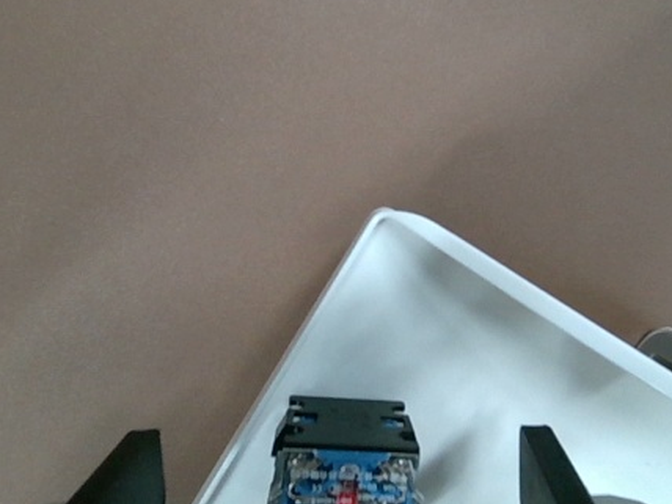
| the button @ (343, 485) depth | 0.155 m |
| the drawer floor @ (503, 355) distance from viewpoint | 0.235 m |
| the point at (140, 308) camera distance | 0.247 m |
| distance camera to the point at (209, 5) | 0.224 m |
